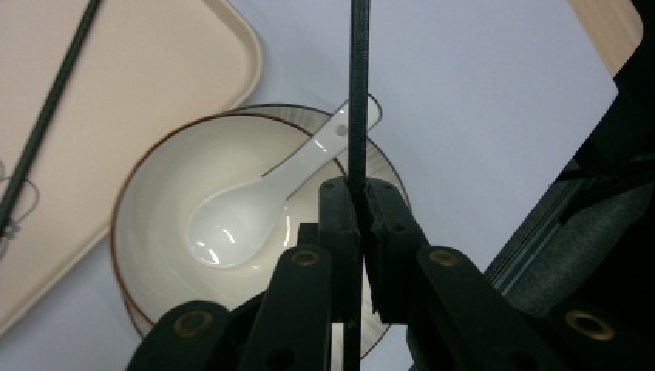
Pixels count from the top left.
Estimate the depth separation of the point at (629,132) relative to the point at (142,96).
[A] 196mm
[B] 429mm
B
Please report the distance between the lens and the point at (410,113).
[A] 539mm
[B] 259mm
[C] 1120mm
[D] 2327mm
B
distance from camera to the point at (71,17)?
[A] 331mm
[B] 198mm
B
How much is the distance from the point at (179,31) to the point at (142,96)?
[A] 78mm
[B] 48mm
B
Depth check: is the point at (179,31) in front of the point at (433,119) from the camera's point of view?
[A] No
[B] Yes
B
Report the depth value at the point at (422,303).
[A] 67mm
[B] 146mm
A
